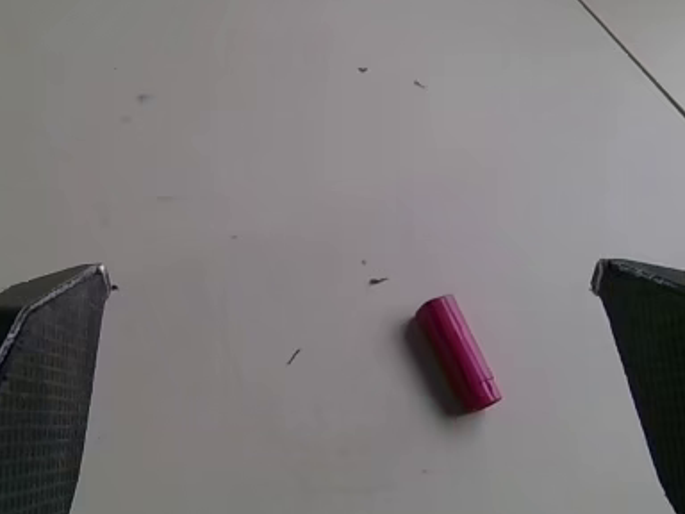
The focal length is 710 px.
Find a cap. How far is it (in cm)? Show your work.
Pixel: (457, 350)
Edges: (430, 300), (485, 407)
Apparent span = √((485 - 430)² + (407 - 300)²) = 120 px
Physical span ≈ 3.4 cm
Distance = focal length · physical span / apparent span = 710 · 3.4 / 120 = 20.1 cm
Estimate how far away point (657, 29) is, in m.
0.318
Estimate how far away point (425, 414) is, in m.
0.199
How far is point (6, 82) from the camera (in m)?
0.230
